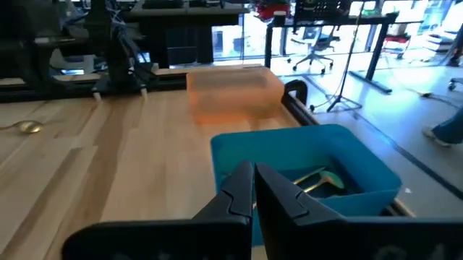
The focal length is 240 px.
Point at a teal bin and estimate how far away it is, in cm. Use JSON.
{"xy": [298, 150], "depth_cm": 33.0}
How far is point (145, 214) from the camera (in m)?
0.28
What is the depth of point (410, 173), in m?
1.56
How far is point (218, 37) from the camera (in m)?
3.38
